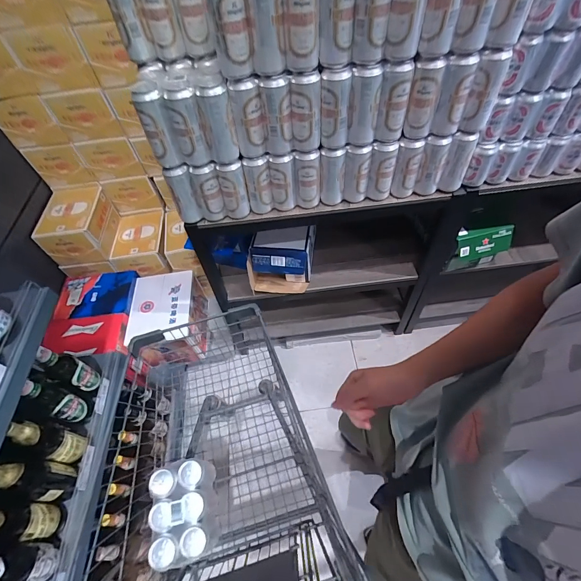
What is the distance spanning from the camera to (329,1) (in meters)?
0.624

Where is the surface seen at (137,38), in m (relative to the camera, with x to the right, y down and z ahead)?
(-0.339, -0.557, 0.711)

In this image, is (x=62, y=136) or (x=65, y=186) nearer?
(x=62, y=136)

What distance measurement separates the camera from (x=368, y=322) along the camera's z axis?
155.7 cm

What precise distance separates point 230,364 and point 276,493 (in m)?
0.402

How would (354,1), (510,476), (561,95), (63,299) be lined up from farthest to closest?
(63,299)
(561,95)
(354,1)
(510,476)

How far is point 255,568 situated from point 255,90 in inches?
39.22

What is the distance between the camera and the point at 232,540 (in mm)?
853

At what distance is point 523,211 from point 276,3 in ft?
3.760

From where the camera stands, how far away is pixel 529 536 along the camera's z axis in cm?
26.0

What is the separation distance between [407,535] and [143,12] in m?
1.103

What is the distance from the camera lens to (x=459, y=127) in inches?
31.76

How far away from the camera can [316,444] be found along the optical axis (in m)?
1.364

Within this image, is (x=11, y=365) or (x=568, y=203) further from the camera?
(x=568, y=203)

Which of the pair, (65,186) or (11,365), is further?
(65,186)

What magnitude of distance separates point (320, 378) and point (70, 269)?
1.239 metres

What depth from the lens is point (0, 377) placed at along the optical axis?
63.4 centimetres

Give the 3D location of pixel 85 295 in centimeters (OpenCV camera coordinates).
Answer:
(-88.9, 2.3, 139.6)

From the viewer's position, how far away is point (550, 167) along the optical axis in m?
0.942

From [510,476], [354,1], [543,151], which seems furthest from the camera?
[543,151]

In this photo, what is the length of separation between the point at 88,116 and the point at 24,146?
1.011ft

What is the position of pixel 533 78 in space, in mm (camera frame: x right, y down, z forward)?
(567, -495, 749)

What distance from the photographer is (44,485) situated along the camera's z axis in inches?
29.51
